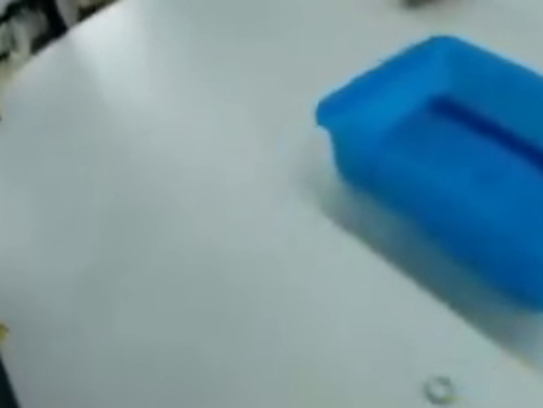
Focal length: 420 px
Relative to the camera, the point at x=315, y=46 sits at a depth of 393 millimeters.
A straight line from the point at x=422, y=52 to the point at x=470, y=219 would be 138 millimeters long.
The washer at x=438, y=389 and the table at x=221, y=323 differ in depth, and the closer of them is the washer.
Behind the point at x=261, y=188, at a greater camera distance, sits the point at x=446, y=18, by 107 millimeters.
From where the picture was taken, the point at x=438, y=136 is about 270 millimeters away.
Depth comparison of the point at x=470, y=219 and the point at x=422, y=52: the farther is the point at x=422, y=52.
